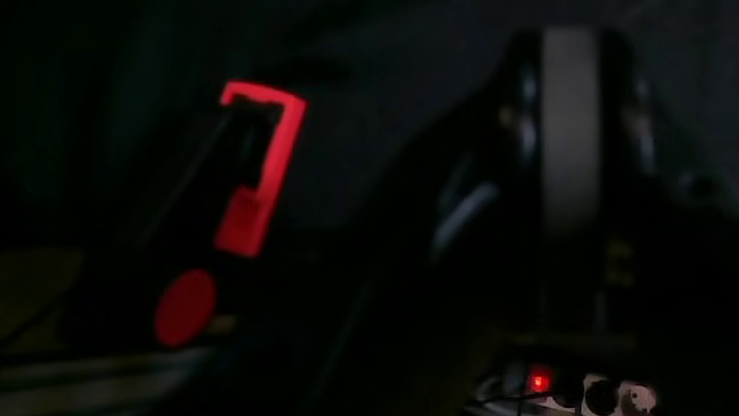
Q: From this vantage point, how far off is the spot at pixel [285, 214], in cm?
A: 26.1cm
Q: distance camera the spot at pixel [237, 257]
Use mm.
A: 257mm
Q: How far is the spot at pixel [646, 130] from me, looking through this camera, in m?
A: 0.089m
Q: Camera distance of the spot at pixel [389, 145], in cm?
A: 24.6cm
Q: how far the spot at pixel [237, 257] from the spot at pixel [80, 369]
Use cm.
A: 48.2cm
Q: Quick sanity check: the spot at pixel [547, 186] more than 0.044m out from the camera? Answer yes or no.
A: yes
